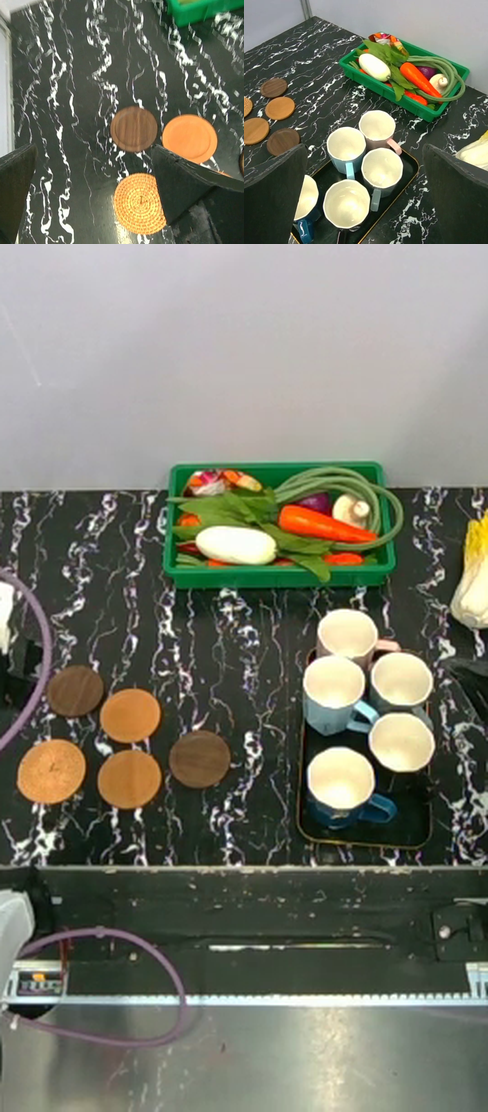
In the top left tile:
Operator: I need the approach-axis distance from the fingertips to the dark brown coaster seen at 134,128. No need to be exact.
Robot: 16 cm
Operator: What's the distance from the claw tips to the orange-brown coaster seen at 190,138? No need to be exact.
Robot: 26 cm
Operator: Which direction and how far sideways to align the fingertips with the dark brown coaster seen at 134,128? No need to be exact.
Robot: right 7 cm
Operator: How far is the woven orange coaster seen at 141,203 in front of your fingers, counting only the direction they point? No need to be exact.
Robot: 3 cm
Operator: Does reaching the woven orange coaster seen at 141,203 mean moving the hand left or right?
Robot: right
